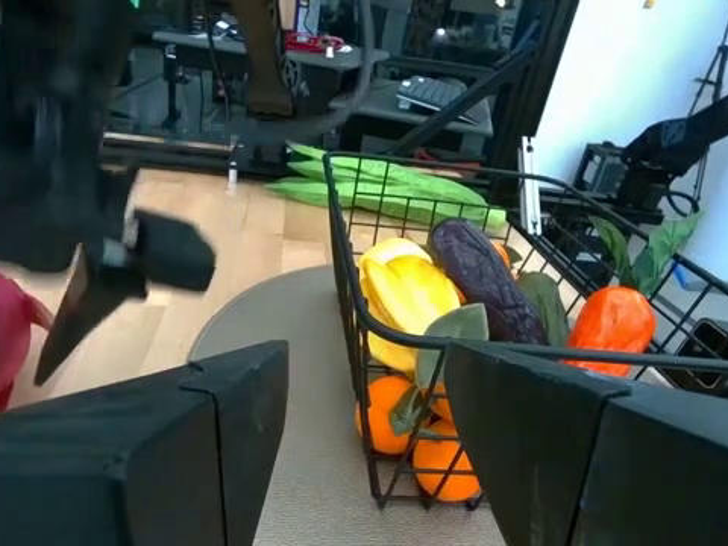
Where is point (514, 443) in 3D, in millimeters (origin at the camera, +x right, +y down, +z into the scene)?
(25, 28, 82)

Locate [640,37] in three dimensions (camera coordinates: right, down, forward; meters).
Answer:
(1.396, -1.196, 2.590)

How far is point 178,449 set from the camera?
48 mm

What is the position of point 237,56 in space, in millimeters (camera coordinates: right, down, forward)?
(-288, -489, 1090)

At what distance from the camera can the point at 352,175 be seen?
69.7 cm

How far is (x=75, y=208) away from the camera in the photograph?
18.5 cm

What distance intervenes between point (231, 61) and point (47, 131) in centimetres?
102.4

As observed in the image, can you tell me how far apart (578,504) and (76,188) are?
7.65 inches

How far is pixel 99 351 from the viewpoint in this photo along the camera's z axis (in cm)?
33.2

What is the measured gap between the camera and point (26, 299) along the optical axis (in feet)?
0.907

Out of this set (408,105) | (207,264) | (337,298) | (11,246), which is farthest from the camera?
(408,105)

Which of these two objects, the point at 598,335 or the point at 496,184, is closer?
the point at 598,335

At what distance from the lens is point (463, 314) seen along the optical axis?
263mm

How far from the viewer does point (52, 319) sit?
293 mm

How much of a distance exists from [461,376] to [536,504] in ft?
0.101

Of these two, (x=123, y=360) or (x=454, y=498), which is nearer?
(x=454, y=498)

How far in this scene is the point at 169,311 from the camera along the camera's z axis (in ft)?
1.282

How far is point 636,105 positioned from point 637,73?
0.161 m

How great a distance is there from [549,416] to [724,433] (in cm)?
2.5

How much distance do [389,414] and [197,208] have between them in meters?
0.407

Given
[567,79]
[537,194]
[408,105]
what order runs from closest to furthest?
[537,194] < [408,105] < [567,79]

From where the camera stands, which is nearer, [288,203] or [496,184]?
[288,203]

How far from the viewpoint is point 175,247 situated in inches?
9.90
